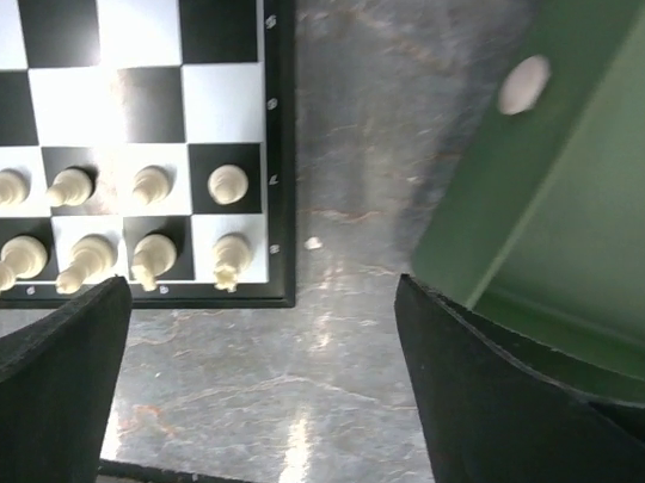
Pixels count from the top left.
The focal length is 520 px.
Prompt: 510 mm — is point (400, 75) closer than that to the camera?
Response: yep

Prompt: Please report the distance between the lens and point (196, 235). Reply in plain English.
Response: Depth: 225 mm.

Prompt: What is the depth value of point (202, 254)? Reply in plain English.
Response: Its depth is about 229 mm.

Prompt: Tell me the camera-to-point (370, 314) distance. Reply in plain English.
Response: Around 264 mm.

